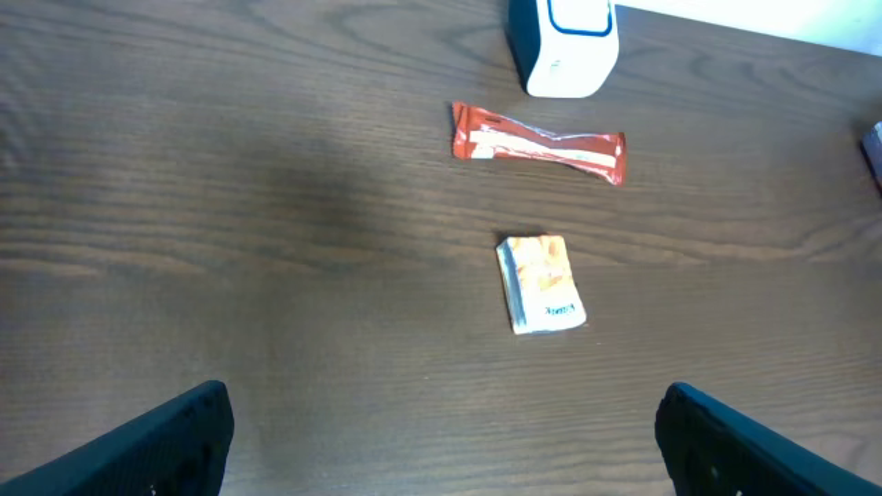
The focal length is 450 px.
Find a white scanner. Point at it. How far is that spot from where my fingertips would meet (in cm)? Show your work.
Where the fingertips would meet: at (440, 407), depth ≈ 9.5 cm
White scanner: at (561, 29), depth ≈ 40.3 cm
Forward = object depth - fingertip depth = 40.3 - 9.5 = 30.8 cm
Right of the fingertips ≈ 10.6 cm
Down from the fingertips ≈ -23.2 cm
Distance = sqrt(forward^2 + right^2 + down^2) = sqrt(30.8^2 + 10.6^2 + (-23.2)^2) = 40.0 cm
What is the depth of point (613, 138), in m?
0.424
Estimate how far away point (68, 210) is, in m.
0.293
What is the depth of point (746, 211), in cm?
48.2
